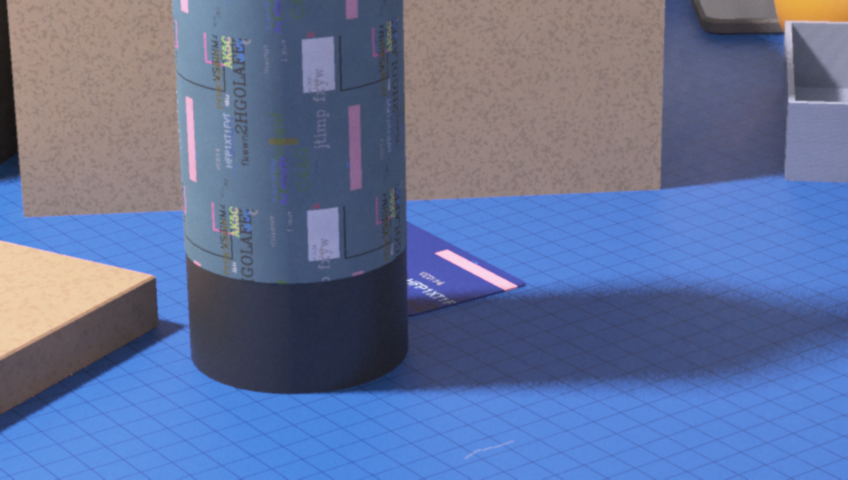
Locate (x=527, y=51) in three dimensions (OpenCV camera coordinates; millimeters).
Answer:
(42, -76, 945)

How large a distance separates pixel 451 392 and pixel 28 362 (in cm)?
14.1

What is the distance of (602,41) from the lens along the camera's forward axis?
3.107ft

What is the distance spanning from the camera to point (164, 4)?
92.5 cm

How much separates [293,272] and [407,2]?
0.644 ft

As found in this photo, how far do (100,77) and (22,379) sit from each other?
0.188 m

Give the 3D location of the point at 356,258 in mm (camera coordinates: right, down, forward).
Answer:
(-22, 6, 777)

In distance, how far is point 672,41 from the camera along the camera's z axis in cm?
117.7

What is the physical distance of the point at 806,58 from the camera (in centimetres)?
108.7

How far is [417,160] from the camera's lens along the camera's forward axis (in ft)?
3.141

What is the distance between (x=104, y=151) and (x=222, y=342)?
7.06 inches

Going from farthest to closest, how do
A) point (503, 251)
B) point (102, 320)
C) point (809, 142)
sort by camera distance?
point (809, 142), point (503, 251), point (102, 320)

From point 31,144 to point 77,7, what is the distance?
2.35 inches

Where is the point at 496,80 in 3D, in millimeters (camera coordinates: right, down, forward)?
(29, -64, 949)

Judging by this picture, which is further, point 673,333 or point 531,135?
point 531,135

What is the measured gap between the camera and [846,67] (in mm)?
1086

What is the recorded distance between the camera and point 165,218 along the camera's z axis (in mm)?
947

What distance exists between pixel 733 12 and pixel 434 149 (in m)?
0.294

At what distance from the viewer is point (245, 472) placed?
2.406 feet

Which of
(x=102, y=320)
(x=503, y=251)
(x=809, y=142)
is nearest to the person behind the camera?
(x=102, y=320)

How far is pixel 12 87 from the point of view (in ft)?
3.327

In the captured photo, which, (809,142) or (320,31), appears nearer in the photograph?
(320,31)

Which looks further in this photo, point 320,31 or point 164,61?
point 164,61
